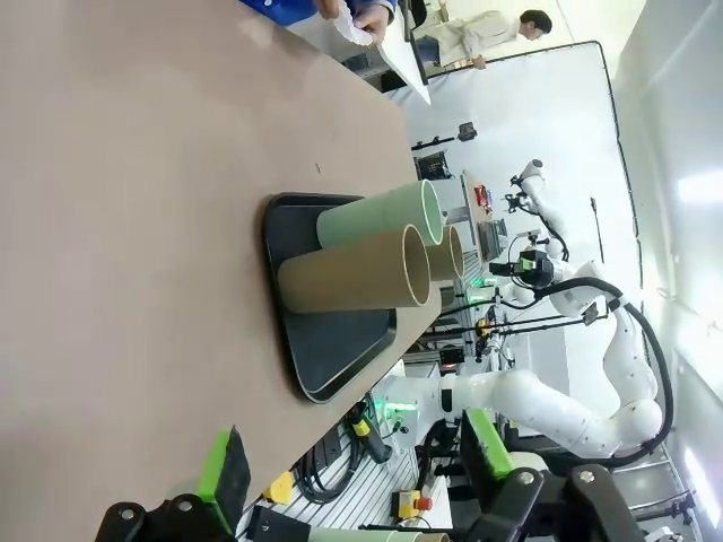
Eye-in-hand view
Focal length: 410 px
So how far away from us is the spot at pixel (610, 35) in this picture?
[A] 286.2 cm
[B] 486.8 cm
A

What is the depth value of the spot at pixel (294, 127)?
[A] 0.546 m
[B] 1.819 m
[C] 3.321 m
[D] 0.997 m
A

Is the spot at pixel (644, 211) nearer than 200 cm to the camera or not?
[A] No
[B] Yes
A

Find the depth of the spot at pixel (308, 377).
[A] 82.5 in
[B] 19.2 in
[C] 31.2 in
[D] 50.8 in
B

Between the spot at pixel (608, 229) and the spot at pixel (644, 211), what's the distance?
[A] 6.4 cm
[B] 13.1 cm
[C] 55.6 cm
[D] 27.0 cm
C

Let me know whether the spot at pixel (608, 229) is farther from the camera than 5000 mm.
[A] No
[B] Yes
A

